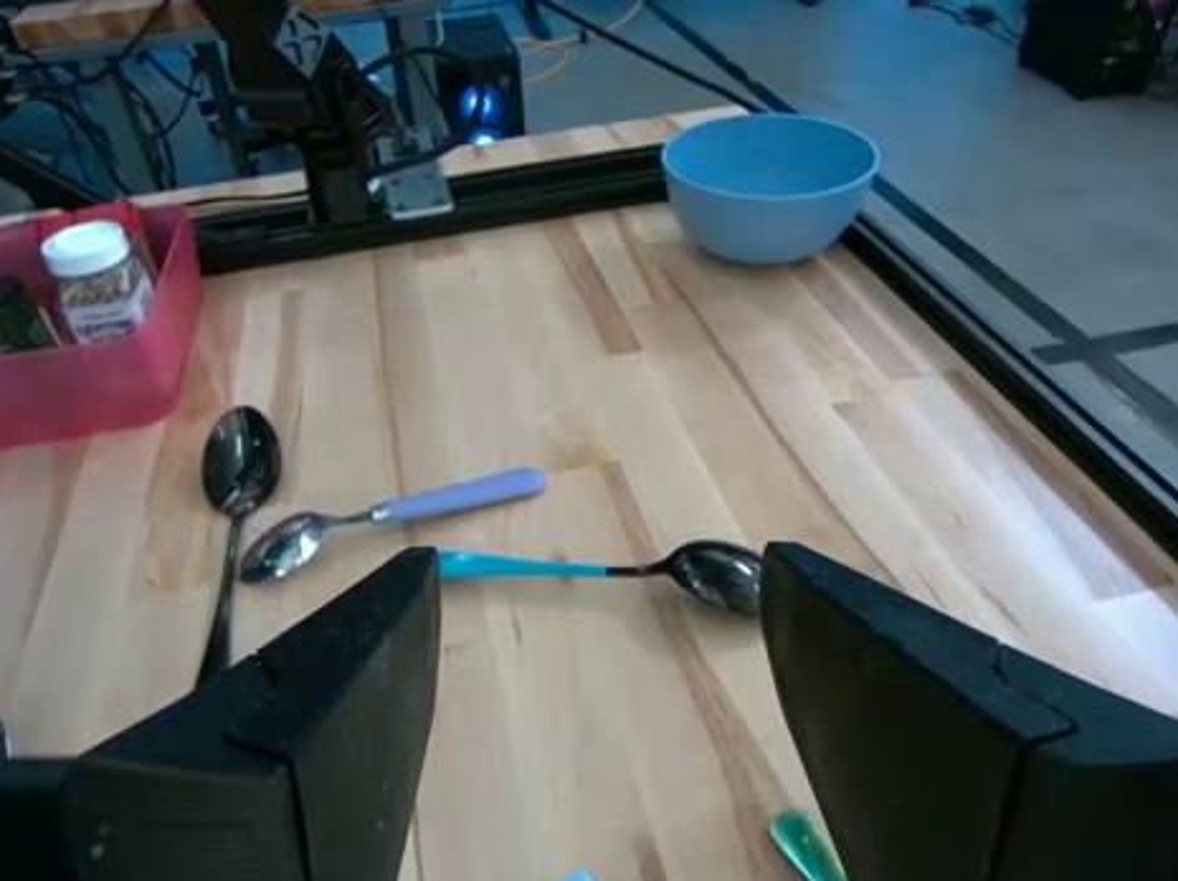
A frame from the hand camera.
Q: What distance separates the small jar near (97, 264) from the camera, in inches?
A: 18.4 in
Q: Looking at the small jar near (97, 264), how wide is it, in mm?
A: 50 mm
